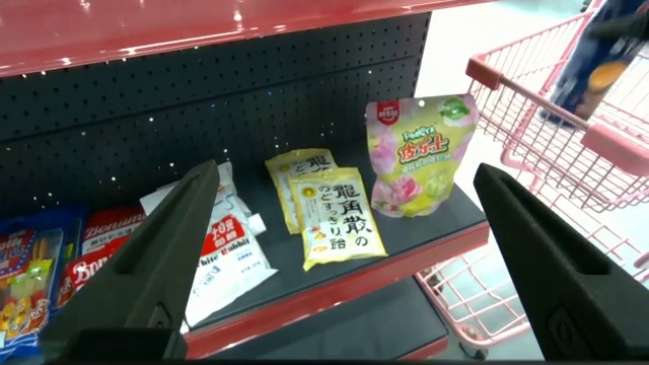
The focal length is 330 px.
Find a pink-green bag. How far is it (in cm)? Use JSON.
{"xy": [421, 152], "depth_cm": 51.7}
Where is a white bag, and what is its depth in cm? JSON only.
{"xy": [219, 258], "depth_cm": 49.1}
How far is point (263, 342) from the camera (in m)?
0.818
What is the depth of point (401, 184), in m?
0.536
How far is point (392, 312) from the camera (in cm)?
87.1
